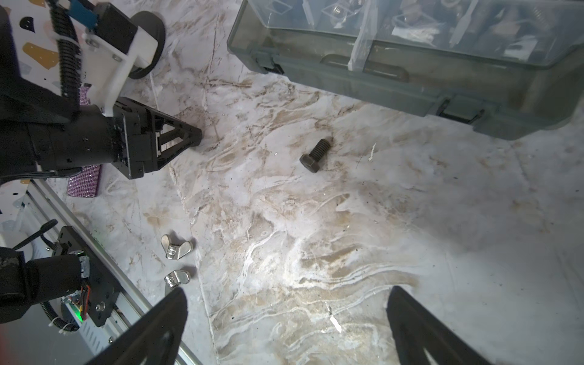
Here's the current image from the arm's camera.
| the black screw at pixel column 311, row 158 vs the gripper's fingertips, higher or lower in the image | higher |
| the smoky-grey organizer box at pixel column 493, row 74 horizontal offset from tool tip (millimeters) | right by 181 |
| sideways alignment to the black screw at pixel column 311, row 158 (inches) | right by 1 |
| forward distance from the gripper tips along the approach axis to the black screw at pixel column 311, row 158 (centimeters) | 14 |
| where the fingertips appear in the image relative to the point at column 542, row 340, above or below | above |
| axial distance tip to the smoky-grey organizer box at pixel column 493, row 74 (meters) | 0.14 |
